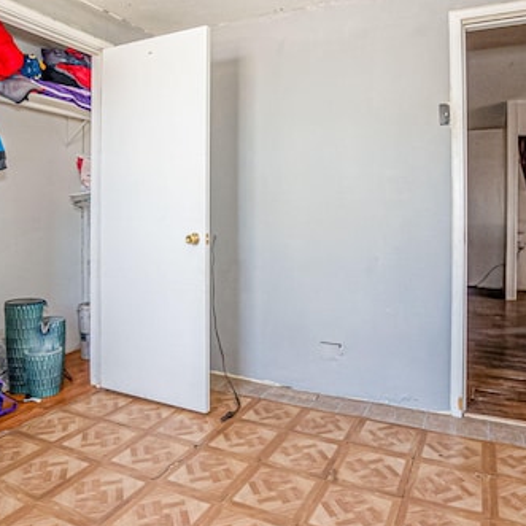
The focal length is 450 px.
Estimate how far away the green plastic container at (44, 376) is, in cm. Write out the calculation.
Endpoints: (44, 351), (44, 399)
Actual size ≈ 27.1 cm
Size in pixels = 399 − 351 = 48 px
Distance from the camera = focal length × actual size ÷ size in pixels = 450 × 27.1 ÷ 48 = 254.1 cm
